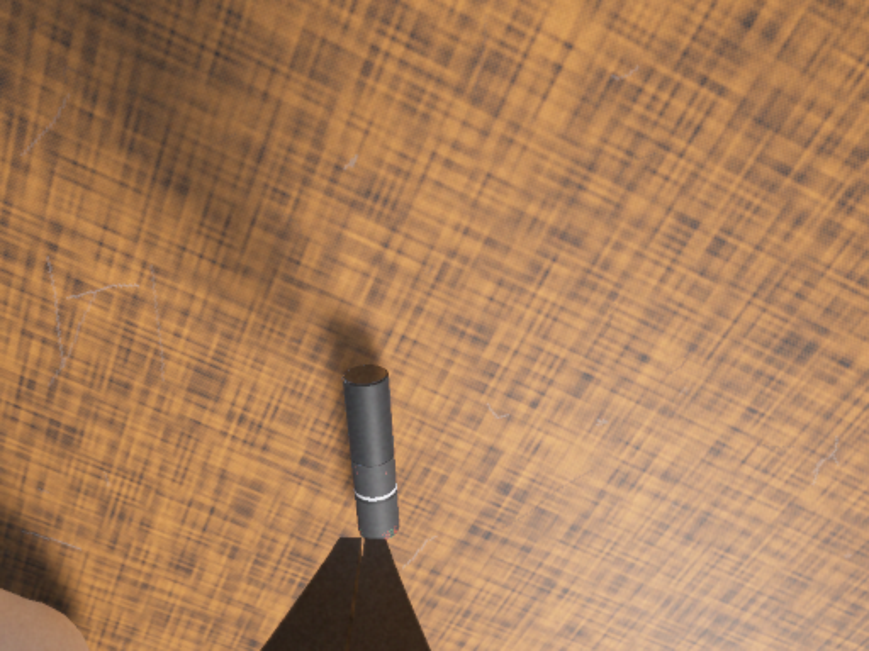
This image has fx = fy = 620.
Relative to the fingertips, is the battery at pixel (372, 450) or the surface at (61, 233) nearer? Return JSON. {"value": "battery at pixel (372, 450)"}
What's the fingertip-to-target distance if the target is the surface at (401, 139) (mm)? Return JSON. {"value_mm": 84}
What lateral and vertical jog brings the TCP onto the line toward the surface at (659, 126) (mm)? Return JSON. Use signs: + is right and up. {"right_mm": 59, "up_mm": 80}
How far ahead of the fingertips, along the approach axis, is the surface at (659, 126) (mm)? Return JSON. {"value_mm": 31}
